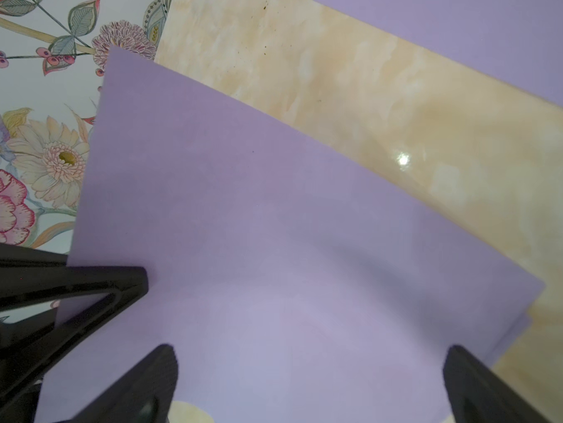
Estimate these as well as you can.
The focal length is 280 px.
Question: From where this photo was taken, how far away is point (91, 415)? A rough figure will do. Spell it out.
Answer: Sixty-seven millimetres

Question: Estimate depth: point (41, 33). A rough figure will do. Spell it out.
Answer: Four hundred nine millimetres

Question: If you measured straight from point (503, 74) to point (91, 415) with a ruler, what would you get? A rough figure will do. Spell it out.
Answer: One hundred seventy-one millimetres

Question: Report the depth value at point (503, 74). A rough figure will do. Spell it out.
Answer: One hundred eight millimetres

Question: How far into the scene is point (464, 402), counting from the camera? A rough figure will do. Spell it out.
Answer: Eighty-two millimetres

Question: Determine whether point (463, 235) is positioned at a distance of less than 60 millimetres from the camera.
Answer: Nope

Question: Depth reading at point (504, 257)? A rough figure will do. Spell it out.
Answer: One hundred millimetres

